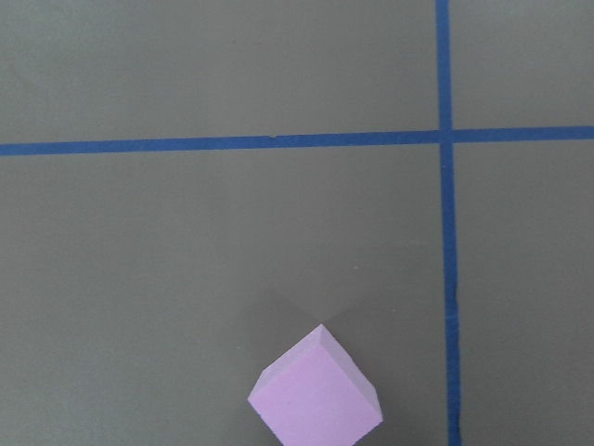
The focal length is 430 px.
Question: Give the 3D distance separating pixel <484, 259> and pixel <97, 48>. Give it in inches.
Answer: 14.0

Question: Distance of pixel <469, 340> from the lens? Give it in inches.
Answer: 12.9

Question: how far pixel <381, 53> from pixel <131, 203>
Give it in inches.
Answer: 9.2

Question: I want to know how far pixel <484, 259> is from the camera. Give it in inches.
Answer: 12.9

Question: What's the distance from my viewpoint to pixel <131, 203>? Give it in inches.
Answer: 13.9

Question: Let me know the depth of pixel <97, 48>. Give it in inches.
Answer: 14.2

Question: Please compute the straight-line distance between pixel <469, 340> and pixel <32, 324>. Give it in inches.
Answer: 13.9

